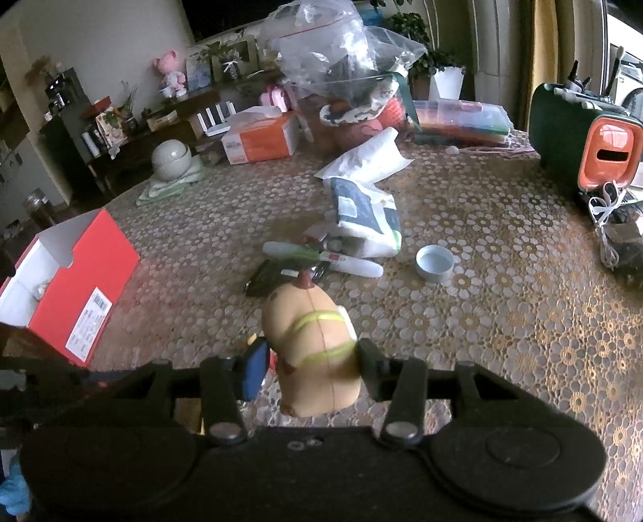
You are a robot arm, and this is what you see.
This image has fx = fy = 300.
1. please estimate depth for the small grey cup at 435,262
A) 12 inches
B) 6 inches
A) 12 inches
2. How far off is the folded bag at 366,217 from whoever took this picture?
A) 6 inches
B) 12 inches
B) 12 inches
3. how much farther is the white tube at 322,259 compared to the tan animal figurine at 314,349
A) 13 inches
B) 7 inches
B) 7 inches
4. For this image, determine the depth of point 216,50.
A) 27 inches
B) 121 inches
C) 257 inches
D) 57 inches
D) 57 inches
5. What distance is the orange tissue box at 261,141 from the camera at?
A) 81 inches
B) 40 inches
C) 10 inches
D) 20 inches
D) 20 inches
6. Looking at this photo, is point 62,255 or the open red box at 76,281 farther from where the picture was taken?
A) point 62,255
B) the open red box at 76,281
A) point 62,255
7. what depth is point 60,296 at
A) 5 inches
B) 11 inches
B) 11 inches
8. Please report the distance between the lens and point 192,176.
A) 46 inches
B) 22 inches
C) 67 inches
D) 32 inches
B) 22 inches
